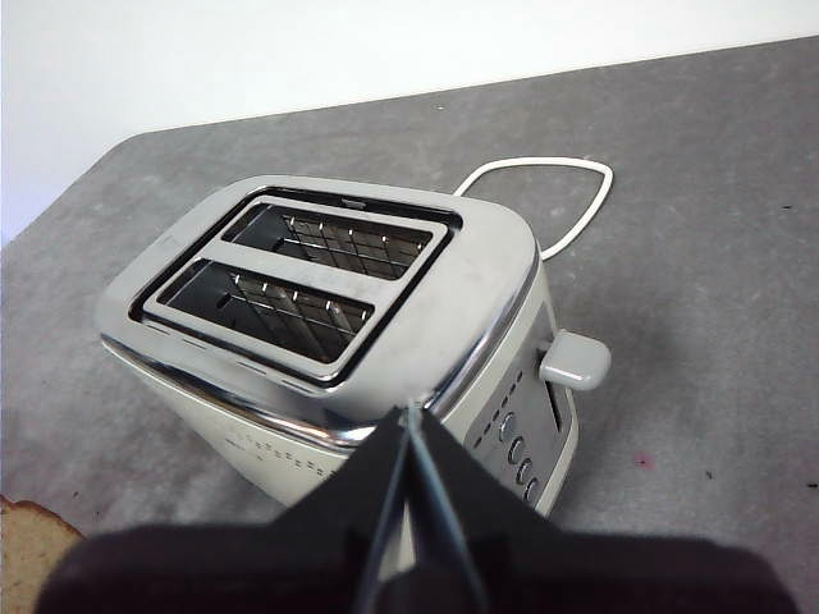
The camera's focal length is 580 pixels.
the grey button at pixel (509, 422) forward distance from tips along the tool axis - 11.4 cm.
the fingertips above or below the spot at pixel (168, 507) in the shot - Above.
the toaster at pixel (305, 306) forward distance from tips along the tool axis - 17.4 cm.
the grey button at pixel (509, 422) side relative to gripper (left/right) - Right.
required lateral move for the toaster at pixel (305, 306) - Left.
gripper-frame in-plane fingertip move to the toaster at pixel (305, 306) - Left 6.1 cm / down 4.1 cm.
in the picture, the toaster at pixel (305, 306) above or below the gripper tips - Above.
